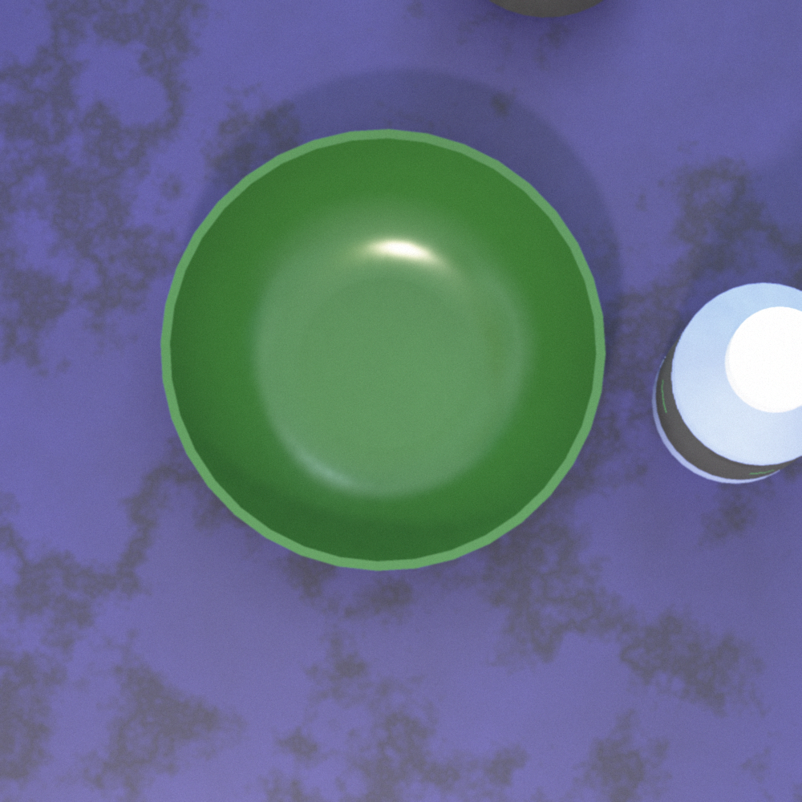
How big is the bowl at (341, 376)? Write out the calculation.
Physical span ≈ 14.3 cm
Edge pixels: (198, 472), (566, 227)
Span in the image = √((566 − 198)² + (472 − 227)²) = 442 px
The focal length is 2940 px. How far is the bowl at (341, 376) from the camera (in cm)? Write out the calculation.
Distance = focal length × physical span / span in the image = 2940 × 14.3 / 442 = 95.1 cm
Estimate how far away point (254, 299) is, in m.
0.987
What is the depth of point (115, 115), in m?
1.005
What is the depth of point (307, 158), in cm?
96.2
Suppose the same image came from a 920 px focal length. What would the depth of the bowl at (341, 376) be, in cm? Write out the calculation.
Distance = focal length × physical span / span in the image = 920 × 14.3 / 442 = 29.8 cm
